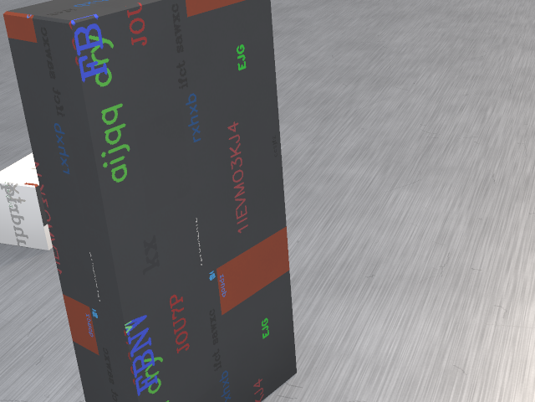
Question: i need the depth for point (201, 208)
In centimeters, please. Round it.
Answer: Approximately 28 cm.

Question: Can you tell me which is farther away, point (132, 344) or point (350, 9)?
Answer: Point (350, 9) lies farther out.

Question: Find the distance between point (343, 89) and the camera. In centimeters, please. Round it.
Answer: 73 cm, roughly.

Question: Of point (369, 256) and point (171, 55), which is a longer way from the camera?
Answer: The more distant is point (369, 256).

Question: the depth at point (504, 305), in centimeters? Round it.
Answer: That's 39 cm.

Question: Point (504, 305) and point (171, 55): distance, in centimeters? Round it.
Answer: I'd say 22 cm.

Question: Say how far point (343, 89) is from point (369, 256). In centimeters, please. Round it.
Answer: It comes to 31 cm.

